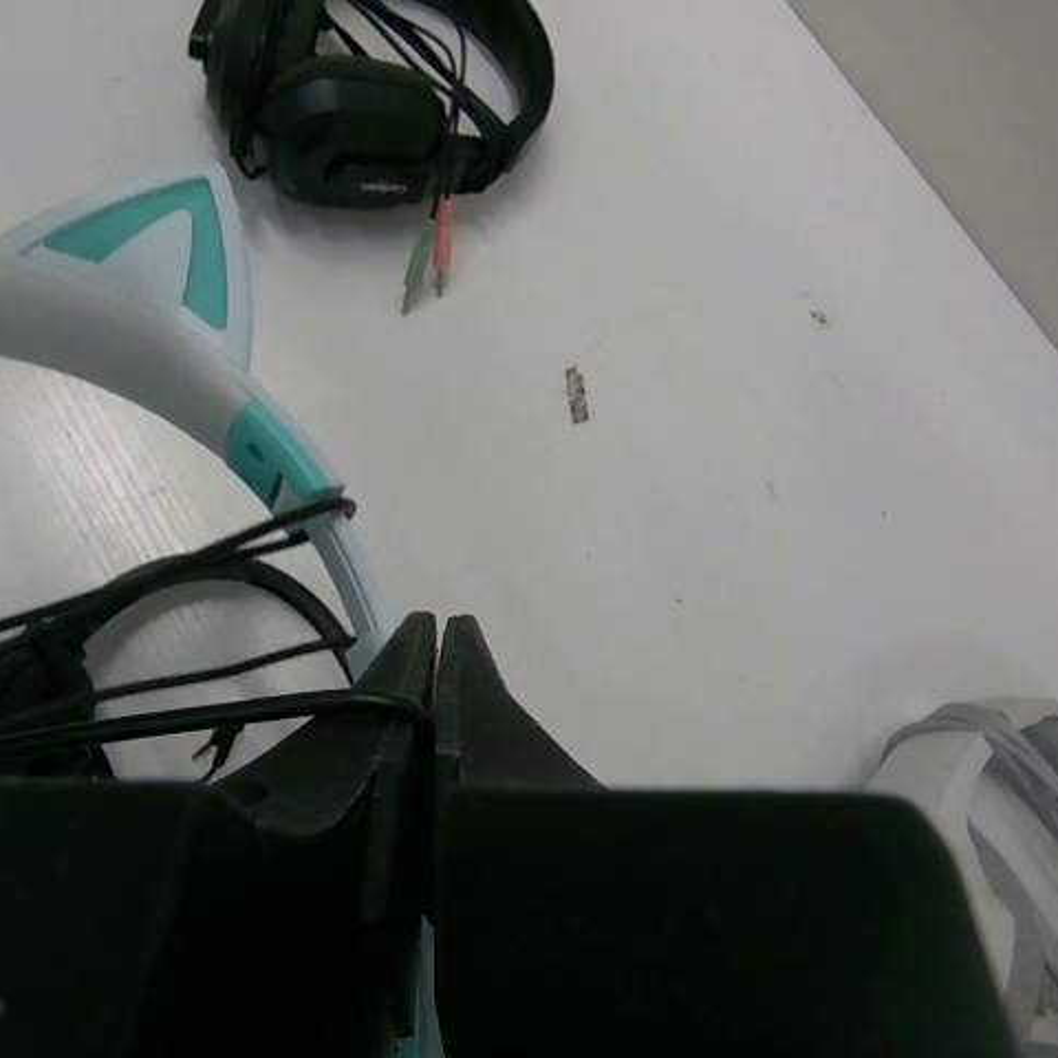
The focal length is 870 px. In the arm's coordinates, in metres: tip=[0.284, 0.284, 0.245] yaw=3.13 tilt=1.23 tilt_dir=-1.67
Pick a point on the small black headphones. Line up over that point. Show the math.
Small black headphones: pixel (355, 131)
Spot straight below the gripper: (326, 751)
Offset right in the picture ≈ -0.011 m, ignoring height (the point only appears right of the landing spot because of the viewpoint)
Offset up in the picture ≈ 0.258 m
Picture right, in the arm's axes = (cos(yaw), sin(yaw)) = (cos(3.13), sin(3.13)) = (-1.000, 0.012)
Picture up, in the arm's axes = (-sin(yaw), cos(yaw)) = (-0.012, -1.000)
Move = offset right × picture right + offset up × picture up = -0.011 × (-1.000, 0.012) + 0.258 × (-0.012, -1.000) = (0.008, -0.258) m
Goal = tip + move = (0.284, 0.284) + (0.008, -0.258) = (0.292, 0.026) m
Length of the move = √(0.008² + (-0.258)²) = 0.258 m
Lined up to begin with (within 0.02 m)? 0.258 ≥ 0.02, so no
